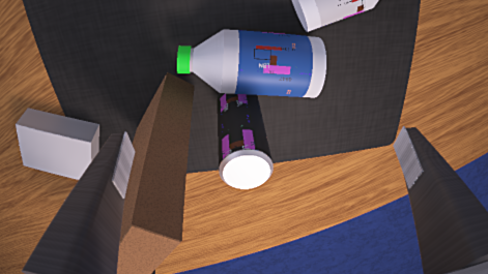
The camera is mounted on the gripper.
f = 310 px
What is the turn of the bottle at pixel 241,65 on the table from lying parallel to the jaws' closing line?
6°
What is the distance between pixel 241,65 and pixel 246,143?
76 millimeters
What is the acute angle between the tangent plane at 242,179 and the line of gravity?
90°
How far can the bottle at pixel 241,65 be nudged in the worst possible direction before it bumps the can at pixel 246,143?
8 millimeters
